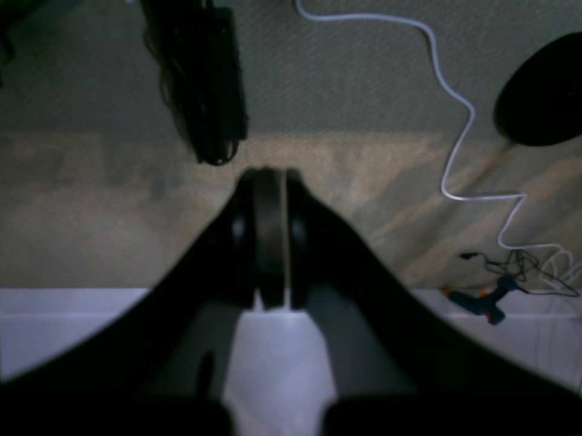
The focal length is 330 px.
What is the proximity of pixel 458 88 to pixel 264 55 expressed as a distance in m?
0.35

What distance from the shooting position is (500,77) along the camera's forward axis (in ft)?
1.93

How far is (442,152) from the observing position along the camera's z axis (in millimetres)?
701

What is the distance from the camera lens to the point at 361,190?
76.6 cm

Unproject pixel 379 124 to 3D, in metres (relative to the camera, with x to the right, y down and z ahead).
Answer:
(0.170, -0.179, 0.642)

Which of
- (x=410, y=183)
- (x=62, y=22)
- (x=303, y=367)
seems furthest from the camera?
(x=303, y=367)

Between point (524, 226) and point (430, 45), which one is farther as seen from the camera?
point (524, 226)

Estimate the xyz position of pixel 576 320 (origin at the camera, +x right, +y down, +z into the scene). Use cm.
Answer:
(94.2, 34.0, 111.2)

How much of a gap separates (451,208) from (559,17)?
419 millimetres

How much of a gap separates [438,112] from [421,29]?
16.4cm

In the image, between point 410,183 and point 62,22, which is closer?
point 62,22

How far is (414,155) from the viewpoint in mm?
702

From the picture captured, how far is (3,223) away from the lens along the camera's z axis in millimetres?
773

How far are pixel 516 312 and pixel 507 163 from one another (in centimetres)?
63.9

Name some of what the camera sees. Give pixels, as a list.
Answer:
- white cable (472, 111)

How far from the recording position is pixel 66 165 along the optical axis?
2.184ft

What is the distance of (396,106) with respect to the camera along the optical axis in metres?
0.62

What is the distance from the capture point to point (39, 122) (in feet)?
1.95
